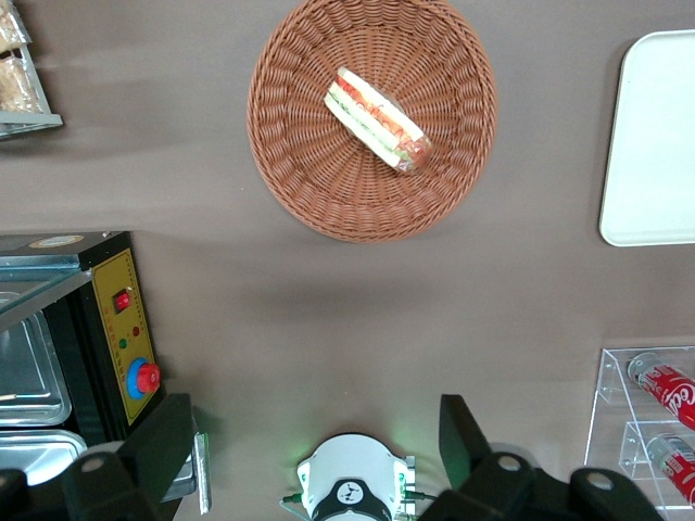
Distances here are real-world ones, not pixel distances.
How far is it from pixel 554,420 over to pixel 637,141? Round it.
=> Roughly 45 cm
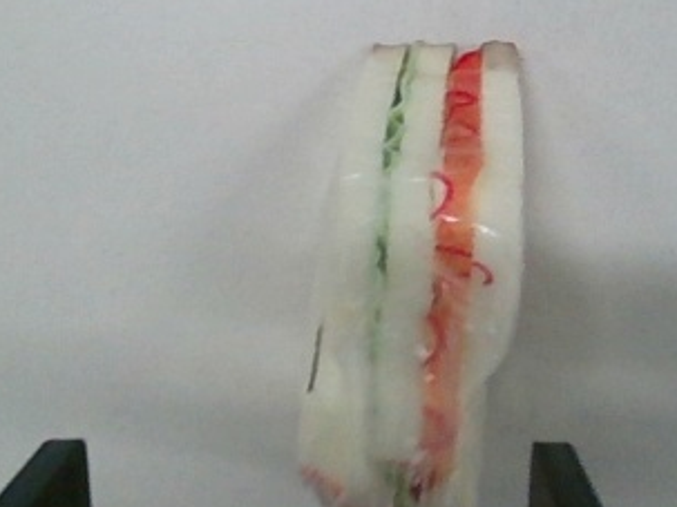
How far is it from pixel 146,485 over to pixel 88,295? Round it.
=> Roughly 7 cm
